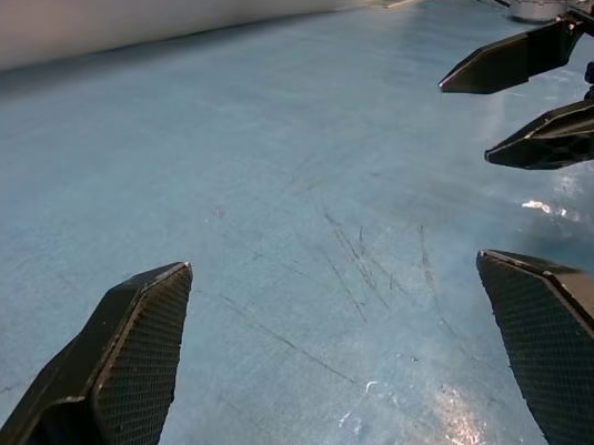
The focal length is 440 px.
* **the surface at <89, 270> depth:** 8.3in
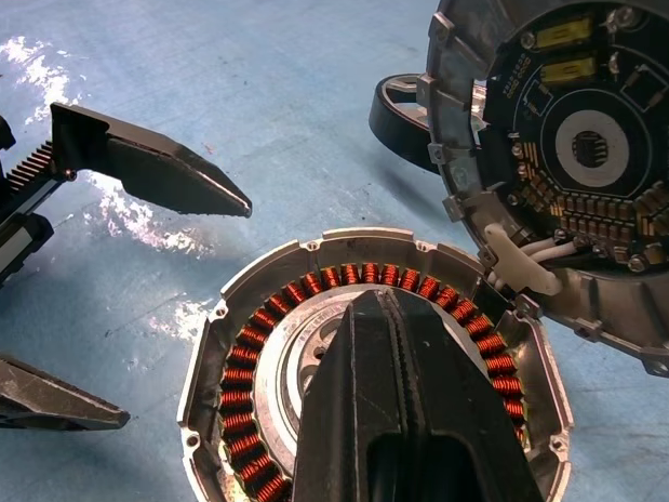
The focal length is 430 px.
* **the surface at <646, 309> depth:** 3.3in
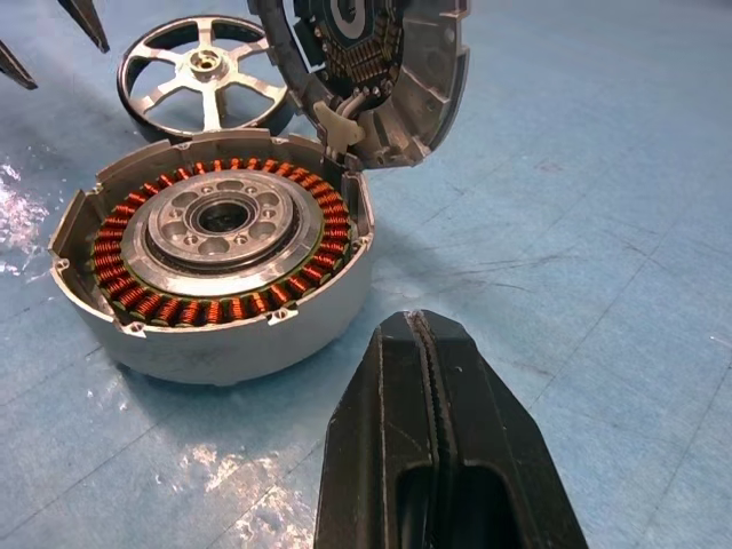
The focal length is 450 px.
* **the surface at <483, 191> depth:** 7.8in
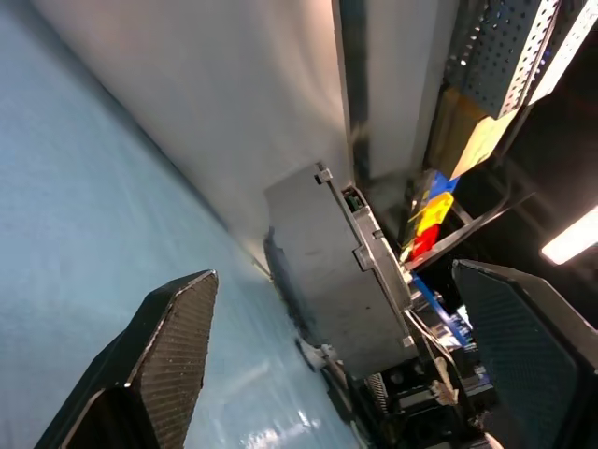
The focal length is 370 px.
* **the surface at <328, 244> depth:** 4.3in
